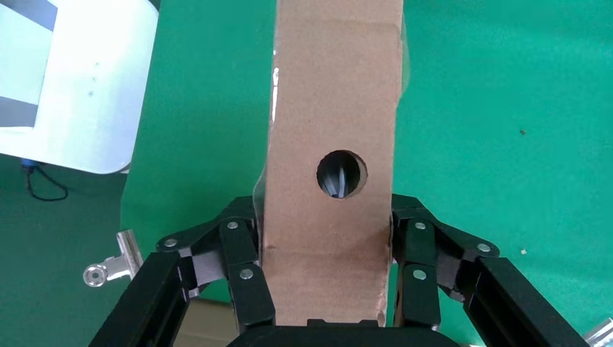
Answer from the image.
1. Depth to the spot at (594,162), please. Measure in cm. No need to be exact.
Approximately 38cm.
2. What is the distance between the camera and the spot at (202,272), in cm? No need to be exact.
11cm, roughly.
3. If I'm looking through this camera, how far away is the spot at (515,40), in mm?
The depth is 387mm.
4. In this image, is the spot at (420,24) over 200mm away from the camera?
yes
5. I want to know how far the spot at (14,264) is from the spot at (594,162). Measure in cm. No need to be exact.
Around 78cm, point to point.
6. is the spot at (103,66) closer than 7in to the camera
no
